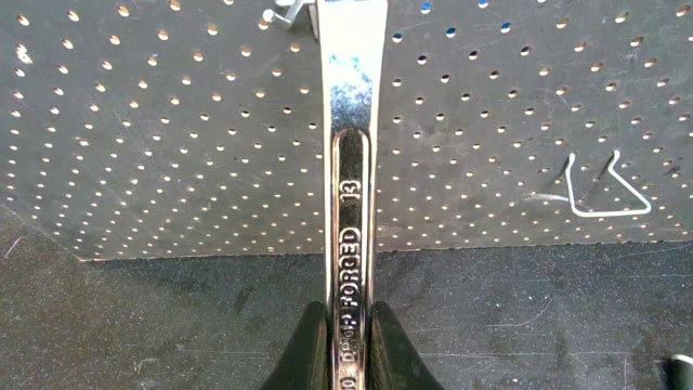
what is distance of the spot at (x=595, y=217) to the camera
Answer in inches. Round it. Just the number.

11

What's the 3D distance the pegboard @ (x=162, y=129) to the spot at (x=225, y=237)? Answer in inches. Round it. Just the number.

5

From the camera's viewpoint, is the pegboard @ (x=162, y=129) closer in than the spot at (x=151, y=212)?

Yep

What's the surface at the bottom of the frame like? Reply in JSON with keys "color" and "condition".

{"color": "dark grey", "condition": "scratched and speckled"}

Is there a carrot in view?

No, there's no carrot in view.

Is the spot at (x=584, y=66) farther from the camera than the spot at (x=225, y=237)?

Nope

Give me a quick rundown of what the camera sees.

A shiny metal wrench marked "DROP FORGED" and "13" runs vertically through the middle, with the dark gripper fingers at its lower end. Behind it is a dark perforated board with a bent white wire hook on the right, above a scratched dark surface.

